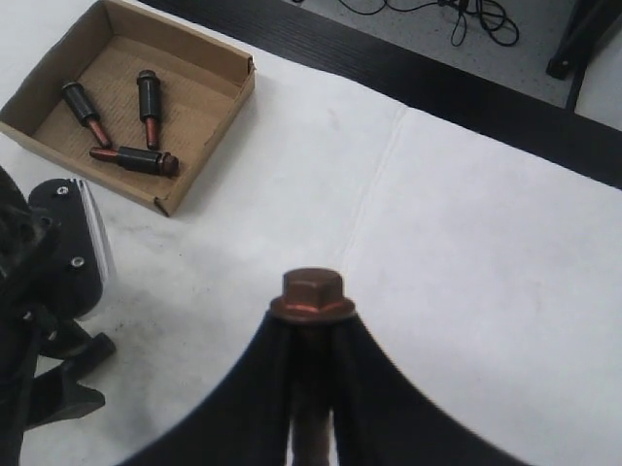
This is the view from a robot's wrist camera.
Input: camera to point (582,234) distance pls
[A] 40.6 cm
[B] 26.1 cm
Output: A
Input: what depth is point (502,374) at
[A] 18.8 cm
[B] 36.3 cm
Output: B
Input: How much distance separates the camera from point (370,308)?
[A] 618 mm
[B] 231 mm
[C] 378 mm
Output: C
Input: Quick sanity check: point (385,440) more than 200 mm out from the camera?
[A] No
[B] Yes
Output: A
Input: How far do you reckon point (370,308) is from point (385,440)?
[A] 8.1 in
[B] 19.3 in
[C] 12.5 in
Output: C
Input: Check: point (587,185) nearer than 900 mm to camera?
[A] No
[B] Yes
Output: B
